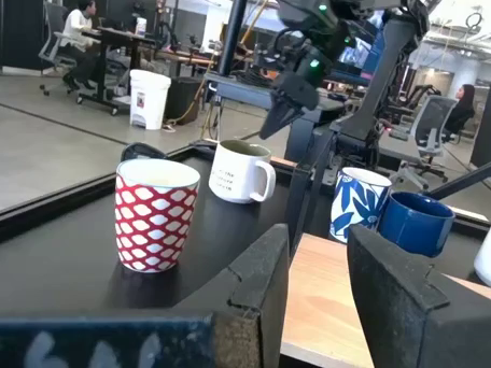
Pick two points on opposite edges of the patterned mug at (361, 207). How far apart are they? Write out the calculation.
True size: about 7.7 cm
Opposite edges: (334, 199), (381, 214)
Apparent size = sqrt((381 - 334)^2 + (214 - 199)^2) = 49 px
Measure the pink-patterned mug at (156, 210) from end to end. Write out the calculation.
True size: about 12.7 cm
Opposite edges: (153, 273), (159, 159)
Apparent size = sqrt((159 - 153)^2 + (273 - 159)^2) = 114 px
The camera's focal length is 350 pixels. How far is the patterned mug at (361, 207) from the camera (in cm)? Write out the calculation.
Depth = focal length * true size / apparent size = 350 * 7.7 / 49 = 55.0 cm
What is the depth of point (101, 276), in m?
0.36
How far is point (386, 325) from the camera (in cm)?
7.7
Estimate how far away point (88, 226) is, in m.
0.45
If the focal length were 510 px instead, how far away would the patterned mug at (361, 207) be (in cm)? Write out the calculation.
Depth = focal length * true size / apparent size = 510 * 7.7 / 49 = 80.1 cm
